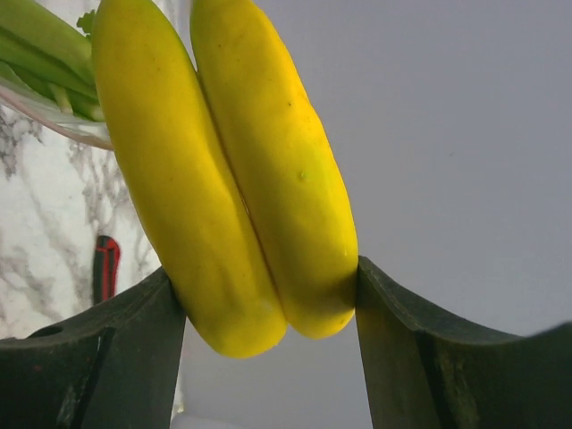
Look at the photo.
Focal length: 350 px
<question>What's the range from the camera to the surface at column 288, row 411? [mm] Just the number.</question>
<answer>745</answer>
<question>Say the depth of the surface at column 330, row 176. [mm] Just the number.</question>
<answer>116</answer>
<question>How far does the surface at column 163, row 29 lie from the point of view of this shot? [mm] Just the number.</question>
<answer>108</answer>
<question>What distance separates the surface at column 50, row 306 from the camera? [mm] Just the number.</question>
<answer>431</answer>
<question>Report the depth value at the surface at column 364, row 152. [mm] Just the number.</question>
<answer>597</answer>
<question>i need the depth for the surface at column 376, row 201
[mm] Just the number.</question>
<answer>607</answer>
